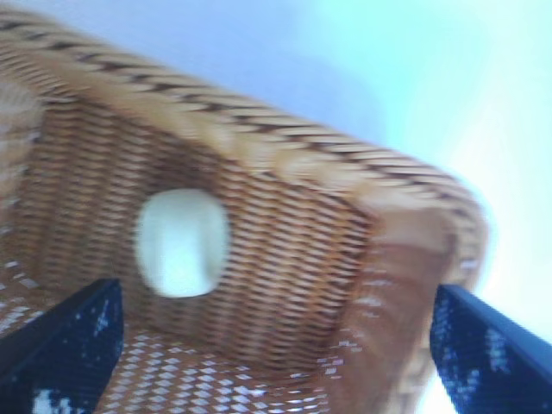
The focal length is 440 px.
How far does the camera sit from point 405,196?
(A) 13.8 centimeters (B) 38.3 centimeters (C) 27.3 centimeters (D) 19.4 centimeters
(D) 19.4 centimeters
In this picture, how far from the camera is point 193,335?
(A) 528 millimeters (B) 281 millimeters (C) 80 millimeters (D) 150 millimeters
(B) 281 millimeters
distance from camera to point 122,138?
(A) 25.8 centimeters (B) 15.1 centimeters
(A) 25.8 centimeters
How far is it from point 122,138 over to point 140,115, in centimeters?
2.3 centimeters
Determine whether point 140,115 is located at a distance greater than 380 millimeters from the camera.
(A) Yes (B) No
(B) No
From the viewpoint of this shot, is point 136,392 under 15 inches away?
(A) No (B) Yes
(B) Yes
